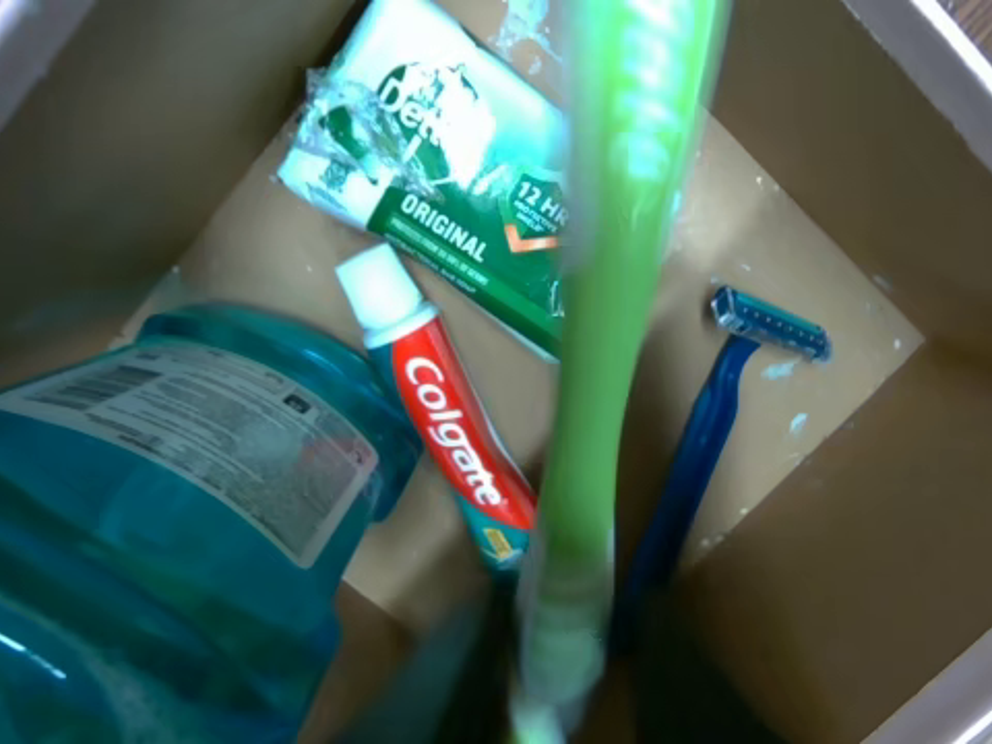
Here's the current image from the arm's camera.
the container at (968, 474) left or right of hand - Right
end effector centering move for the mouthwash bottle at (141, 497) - 2.4 in left, then 0.5 in up
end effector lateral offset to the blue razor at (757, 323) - 2.2 in right
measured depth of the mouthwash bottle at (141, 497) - 3.8 in
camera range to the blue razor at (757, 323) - 7.6 in
